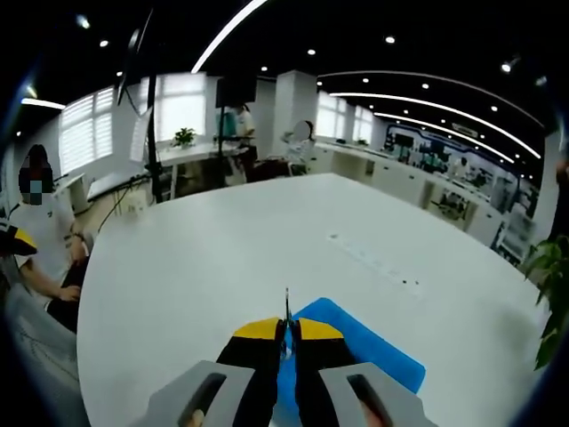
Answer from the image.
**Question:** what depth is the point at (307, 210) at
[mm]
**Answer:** I'd estimate 566 mm.

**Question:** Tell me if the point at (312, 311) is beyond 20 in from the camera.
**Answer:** No.

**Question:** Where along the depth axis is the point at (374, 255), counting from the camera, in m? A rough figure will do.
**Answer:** Close to 0.39 m.

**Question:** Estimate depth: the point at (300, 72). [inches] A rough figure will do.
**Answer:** Somewhere near 116 in.

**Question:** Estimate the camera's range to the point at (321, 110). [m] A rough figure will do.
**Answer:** Around 4.71 m.

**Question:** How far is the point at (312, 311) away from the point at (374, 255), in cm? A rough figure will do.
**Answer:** 25 cm

